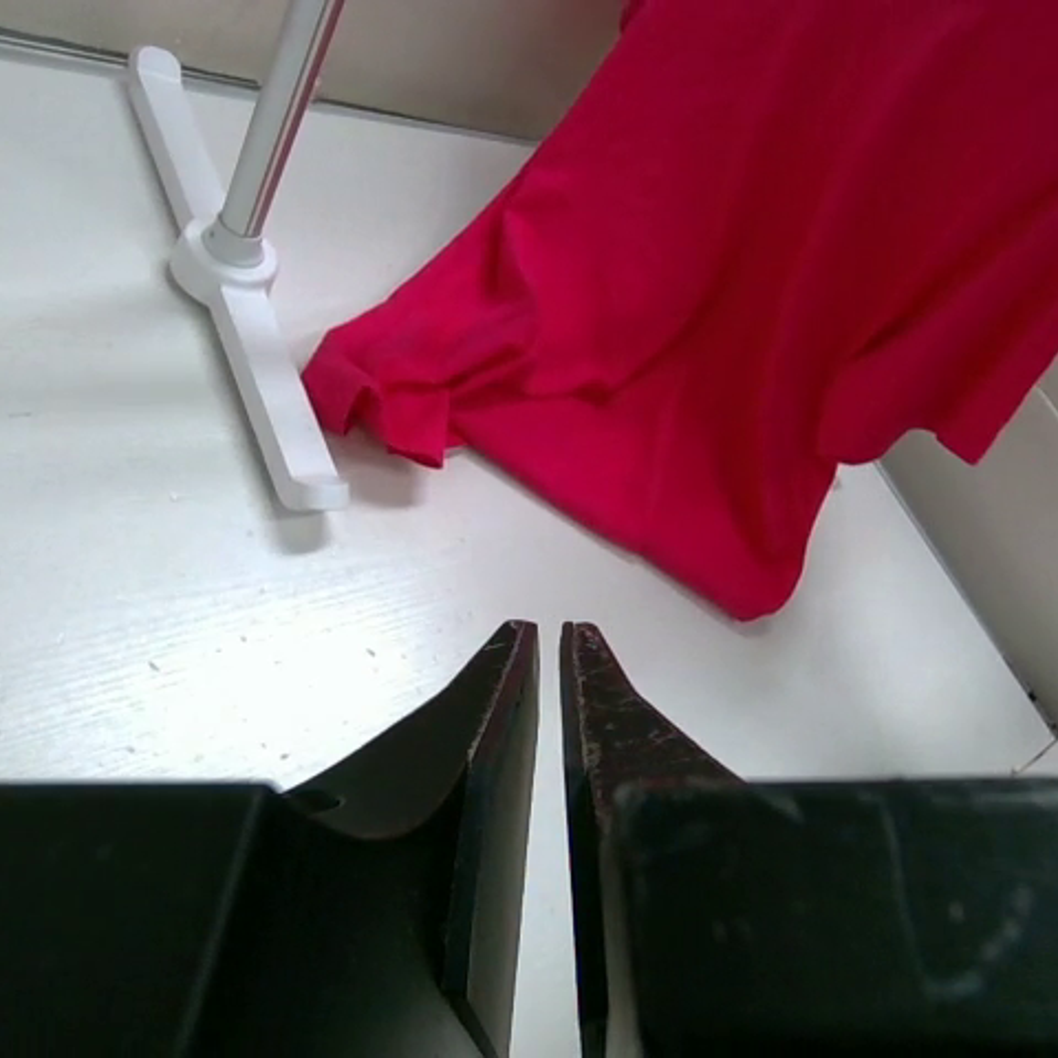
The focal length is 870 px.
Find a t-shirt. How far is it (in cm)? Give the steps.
Position in the image: (794, 265)
Endpoints: (589, 82), (989, 448)
Apparent size = √((989 − 589)² + (448 − 82)²) = 542 px
Actual size ≈ 38.0 cm
Distance = focal length × actual size ÷ apparent size = 870 × 38.0 ÷ 542 = 61.0 cm
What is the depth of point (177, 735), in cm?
38.6
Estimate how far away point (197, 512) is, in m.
0.445
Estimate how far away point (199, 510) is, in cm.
44.6
